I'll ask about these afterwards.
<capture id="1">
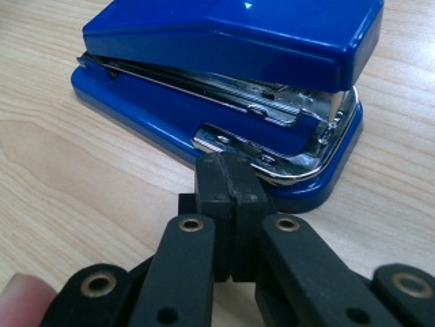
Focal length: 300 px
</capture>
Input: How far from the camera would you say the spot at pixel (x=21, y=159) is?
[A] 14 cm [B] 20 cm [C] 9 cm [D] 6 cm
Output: A
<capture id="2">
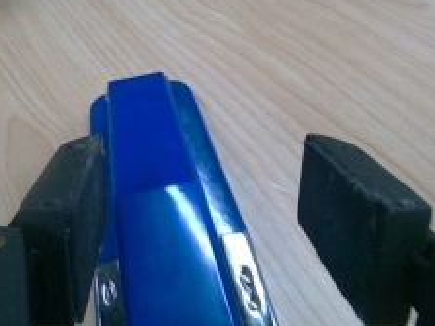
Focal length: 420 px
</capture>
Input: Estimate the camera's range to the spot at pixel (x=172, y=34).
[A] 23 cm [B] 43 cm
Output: A
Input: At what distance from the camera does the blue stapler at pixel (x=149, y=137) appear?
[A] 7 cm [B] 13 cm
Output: B
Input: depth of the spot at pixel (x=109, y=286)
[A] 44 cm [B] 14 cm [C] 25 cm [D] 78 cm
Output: B
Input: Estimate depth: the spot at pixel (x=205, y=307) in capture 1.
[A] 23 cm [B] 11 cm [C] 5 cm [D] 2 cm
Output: C
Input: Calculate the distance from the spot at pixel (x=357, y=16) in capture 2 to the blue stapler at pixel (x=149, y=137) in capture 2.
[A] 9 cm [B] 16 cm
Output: B
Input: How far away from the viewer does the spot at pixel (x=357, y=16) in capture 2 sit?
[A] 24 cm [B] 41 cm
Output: A
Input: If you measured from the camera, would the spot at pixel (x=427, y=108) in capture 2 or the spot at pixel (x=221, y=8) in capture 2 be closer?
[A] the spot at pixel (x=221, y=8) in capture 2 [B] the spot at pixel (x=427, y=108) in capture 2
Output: B
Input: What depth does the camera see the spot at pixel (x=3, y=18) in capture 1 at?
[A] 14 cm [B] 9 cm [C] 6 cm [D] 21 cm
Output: D
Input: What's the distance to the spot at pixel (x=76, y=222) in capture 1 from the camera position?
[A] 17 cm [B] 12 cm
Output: B
